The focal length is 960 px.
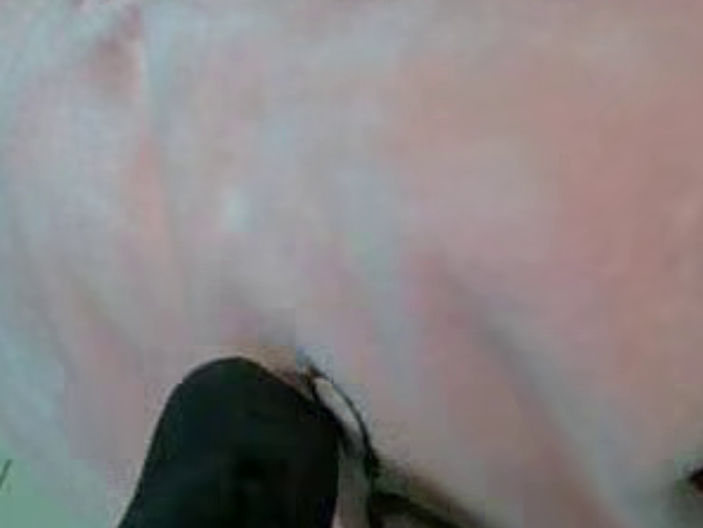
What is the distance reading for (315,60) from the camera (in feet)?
0.294

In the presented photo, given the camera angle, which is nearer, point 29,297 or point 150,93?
point 150,93

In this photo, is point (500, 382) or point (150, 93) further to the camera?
point (150, 93)

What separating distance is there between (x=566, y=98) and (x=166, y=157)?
0.171 ft

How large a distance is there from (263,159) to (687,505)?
49 millimetres

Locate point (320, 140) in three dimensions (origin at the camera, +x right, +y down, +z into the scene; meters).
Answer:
(-0.002, -0.011, 0.086)

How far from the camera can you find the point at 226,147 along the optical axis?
0.098 m

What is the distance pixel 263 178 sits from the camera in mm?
93

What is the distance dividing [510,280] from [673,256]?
12mm

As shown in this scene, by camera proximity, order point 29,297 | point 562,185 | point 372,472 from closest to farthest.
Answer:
point 562,185
point 372,472
point 29,297

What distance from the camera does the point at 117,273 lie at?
122mm

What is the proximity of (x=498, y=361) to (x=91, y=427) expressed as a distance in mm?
103

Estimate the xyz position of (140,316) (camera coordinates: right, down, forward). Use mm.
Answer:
(-25, 7, 121)

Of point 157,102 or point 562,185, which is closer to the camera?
point 562,185

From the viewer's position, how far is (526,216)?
69mm

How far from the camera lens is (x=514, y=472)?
0.262 feet

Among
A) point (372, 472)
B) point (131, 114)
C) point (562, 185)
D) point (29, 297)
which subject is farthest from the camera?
point (29, 297)

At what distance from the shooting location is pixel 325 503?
0.078m

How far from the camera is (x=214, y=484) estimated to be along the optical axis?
72mm

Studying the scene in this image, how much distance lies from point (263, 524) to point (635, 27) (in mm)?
45

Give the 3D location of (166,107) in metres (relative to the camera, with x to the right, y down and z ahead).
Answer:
(-0.020, -0.017, 0.109)

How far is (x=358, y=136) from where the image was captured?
0.271ft
